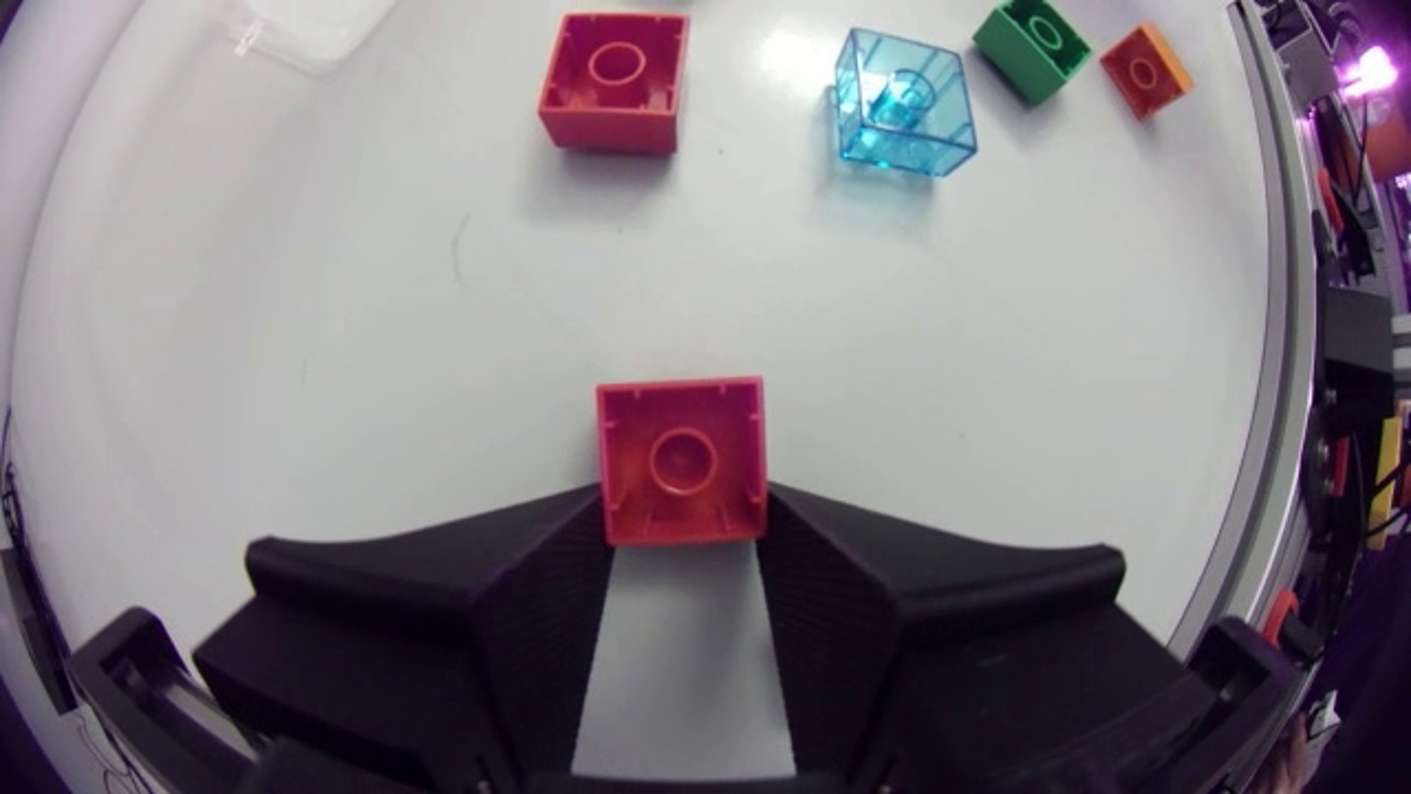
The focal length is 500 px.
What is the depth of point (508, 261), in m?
0.119
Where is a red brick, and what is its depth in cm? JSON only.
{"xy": [684, 453], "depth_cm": 10.0}
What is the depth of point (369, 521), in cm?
11.6
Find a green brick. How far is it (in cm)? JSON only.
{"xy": [1032, 45], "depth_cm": 10.0}
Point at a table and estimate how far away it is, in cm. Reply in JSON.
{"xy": [265, 331], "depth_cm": 11.9}
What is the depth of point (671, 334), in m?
0.118
